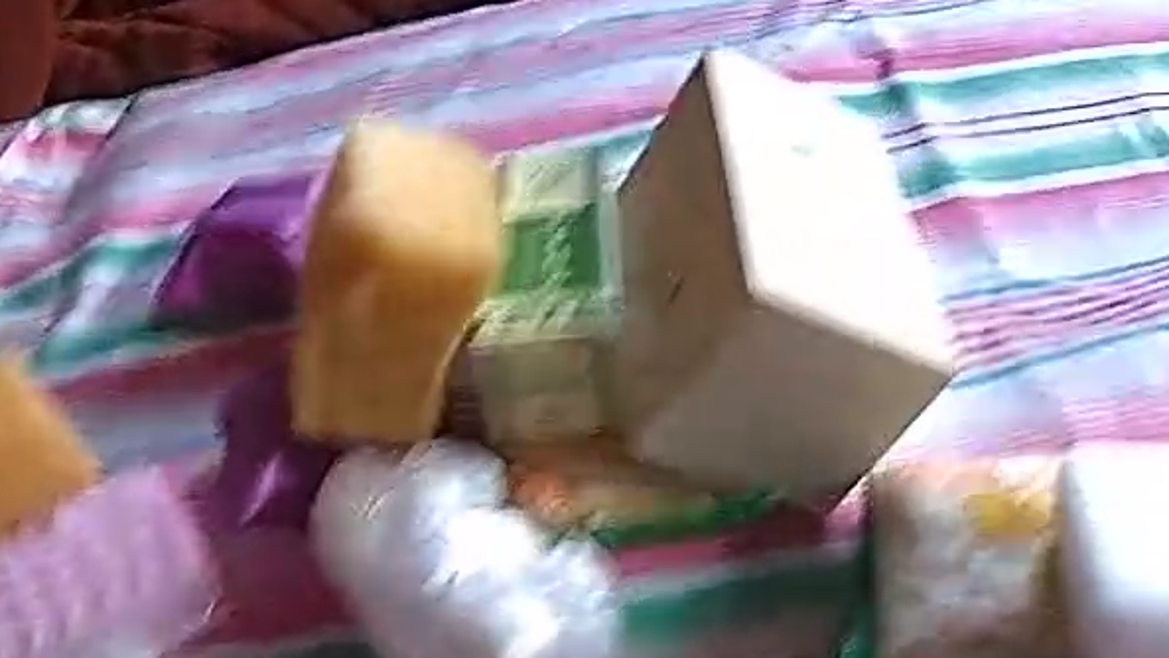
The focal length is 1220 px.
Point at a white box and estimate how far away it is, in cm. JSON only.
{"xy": [779, 292], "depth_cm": 23.2}
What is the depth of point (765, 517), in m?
0.28
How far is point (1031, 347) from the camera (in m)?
0.30
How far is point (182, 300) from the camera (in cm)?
35.2
